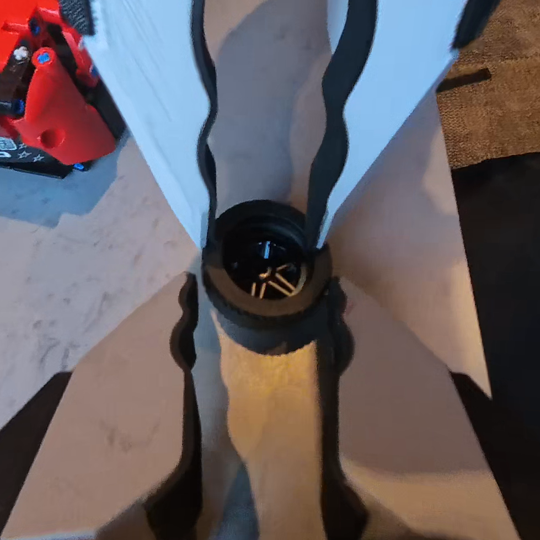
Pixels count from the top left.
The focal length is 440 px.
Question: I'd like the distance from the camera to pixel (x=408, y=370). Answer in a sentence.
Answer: In this image, the depth of pixel (x=408, y=370) is roughly 0.092m.

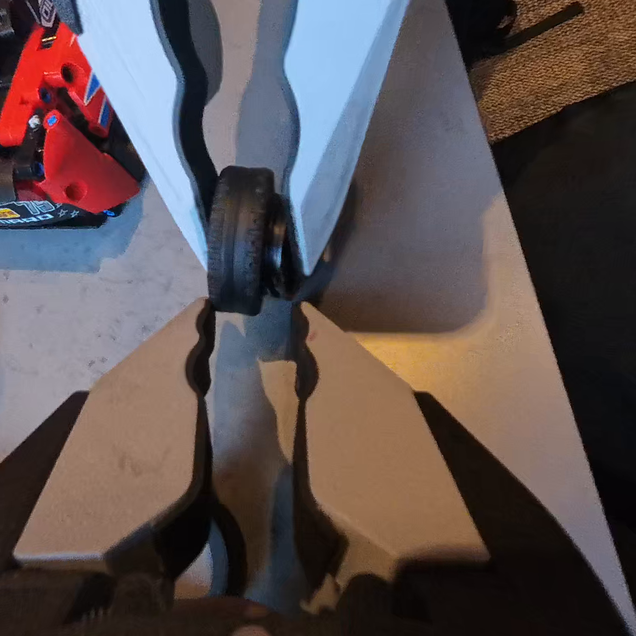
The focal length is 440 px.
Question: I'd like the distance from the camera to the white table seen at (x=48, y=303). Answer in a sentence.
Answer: In this image, the depth of the white table seen at (x=48, y=303) is roughly 0.185m.

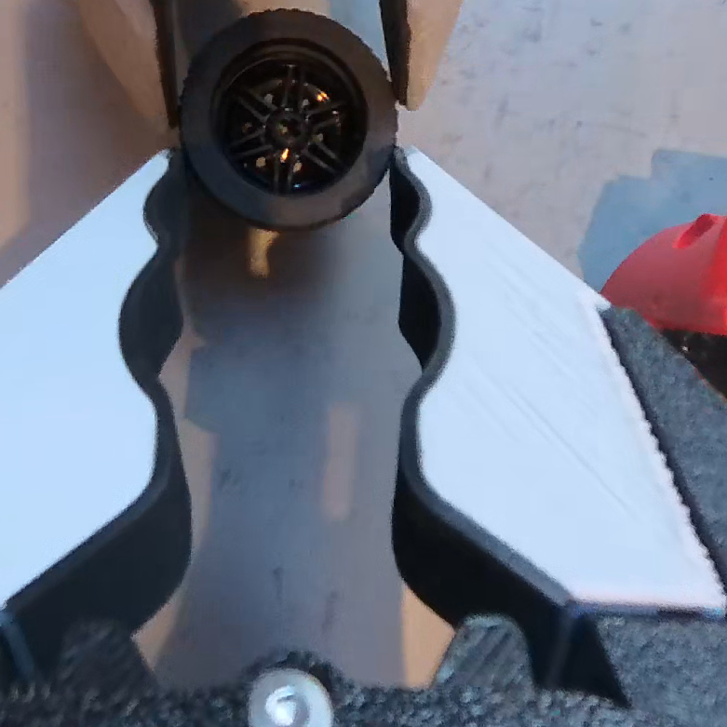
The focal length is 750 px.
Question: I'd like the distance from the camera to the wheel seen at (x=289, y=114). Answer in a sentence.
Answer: In this image, the depth of the wheel seen at (x=289, y=114) is roughly 0.139m.

